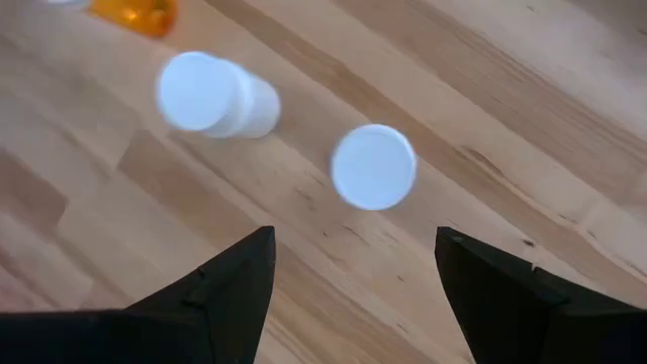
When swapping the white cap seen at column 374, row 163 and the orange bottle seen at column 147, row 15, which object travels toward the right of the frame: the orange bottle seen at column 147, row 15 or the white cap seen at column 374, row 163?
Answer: The orange bottle.
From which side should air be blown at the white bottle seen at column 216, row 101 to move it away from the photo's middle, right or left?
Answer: Right.
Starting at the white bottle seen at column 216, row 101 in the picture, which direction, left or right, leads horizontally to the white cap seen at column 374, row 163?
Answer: Right.
